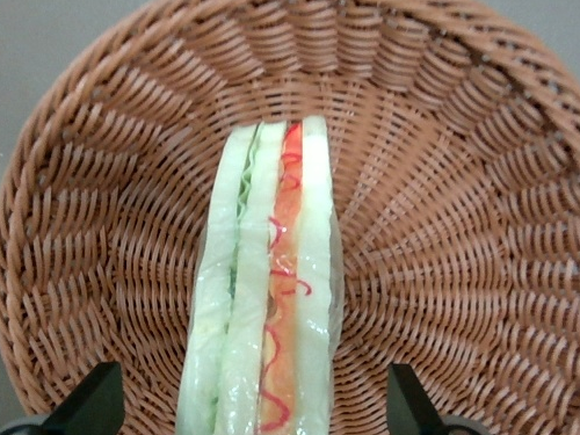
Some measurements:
Can you tell me which is farther away, the point at (x=224, y=247) or the point at (x=175, y=314)?
Answer: The point at (x=175, y=314).
Can you tell me which is farther away, the point at (x=176, y=346) or the point at (x=255, y=352)?
Answer: The point at (x=176, y=346).
Can you tell me which is farther away, the point at (x=578, y=196) or the point at (x=70, y=273)?
Answer: The point at (x=70, y=273).
